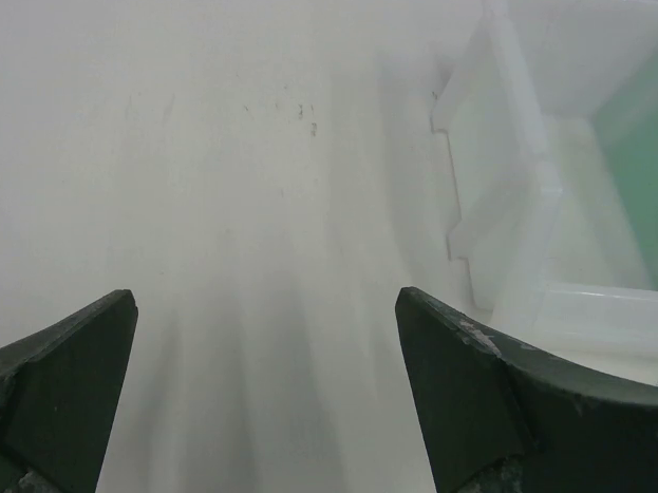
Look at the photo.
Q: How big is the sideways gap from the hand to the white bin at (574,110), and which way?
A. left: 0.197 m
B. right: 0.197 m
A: B. right: 0.197 m
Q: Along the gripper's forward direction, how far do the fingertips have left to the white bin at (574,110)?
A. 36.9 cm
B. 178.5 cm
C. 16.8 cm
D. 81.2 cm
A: C. 16.8 cm
